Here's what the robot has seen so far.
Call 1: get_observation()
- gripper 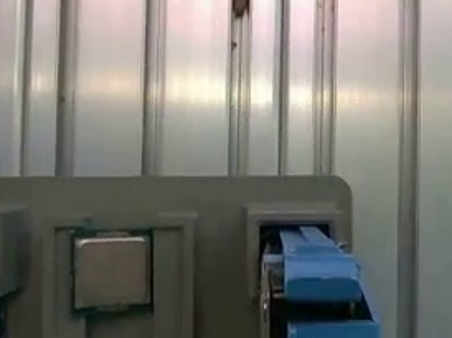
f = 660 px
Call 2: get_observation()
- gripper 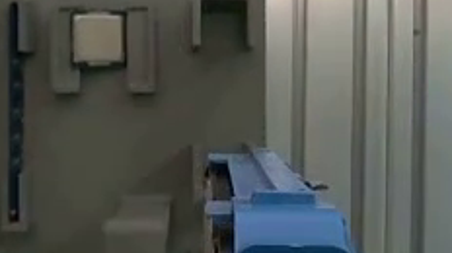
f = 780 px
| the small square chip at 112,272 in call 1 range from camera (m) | 0.284 |
